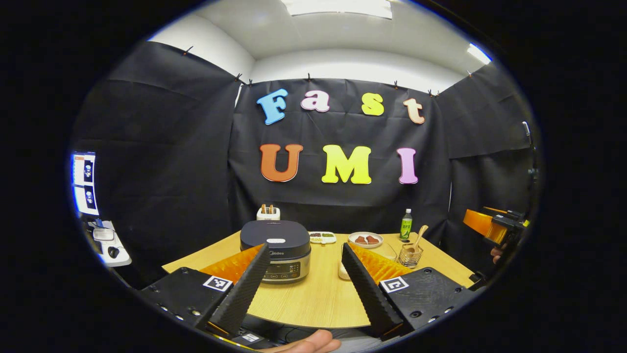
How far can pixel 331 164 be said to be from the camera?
92.6 cm

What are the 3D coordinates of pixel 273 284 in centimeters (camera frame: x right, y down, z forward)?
(-12.3, 37.4, 36.3)

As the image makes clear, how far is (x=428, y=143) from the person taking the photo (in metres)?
0.856

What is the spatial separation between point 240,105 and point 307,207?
958mm

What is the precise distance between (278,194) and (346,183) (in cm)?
41.3

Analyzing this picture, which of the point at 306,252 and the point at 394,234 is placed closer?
the point at 306,252

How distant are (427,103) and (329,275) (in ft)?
4.656

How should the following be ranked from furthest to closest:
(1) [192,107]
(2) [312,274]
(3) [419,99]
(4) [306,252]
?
(3) [419,99] > (1) [192,107] > (2) [312,274] > (4) [306,252]

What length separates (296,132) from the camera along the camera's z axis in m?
0.954

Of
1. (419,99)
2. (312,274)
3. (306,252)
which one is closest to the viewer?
(306,252)

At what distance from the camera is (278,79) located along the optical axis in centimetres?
102.9

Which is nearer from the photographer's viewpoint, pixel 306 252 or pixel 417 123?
pixel 306 252

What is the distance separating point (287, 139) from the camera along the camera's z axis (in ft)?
3.135

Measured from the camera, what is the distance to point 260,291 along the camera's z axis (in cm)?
31.5

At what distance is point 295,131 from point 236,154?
427 millimetres

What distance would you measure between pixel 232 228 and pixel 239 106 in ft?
3.323

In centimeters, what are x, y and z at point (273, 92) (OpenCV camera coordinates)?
(-29.0, -70.5, 96.5)

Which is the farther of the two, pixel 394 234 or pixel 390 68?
pixel 390 68

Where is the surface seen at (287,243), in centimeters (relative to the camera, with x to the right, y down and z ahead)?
(-6.9, 20.0, 38.1)

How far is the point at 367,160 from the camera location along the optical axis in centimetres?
91.6

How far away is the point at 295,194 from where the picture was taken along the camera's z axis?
928 millimetres

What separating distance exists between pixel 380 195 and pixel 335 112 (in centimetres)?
66.4

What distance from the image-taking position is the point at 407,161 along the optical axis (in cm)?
87.5
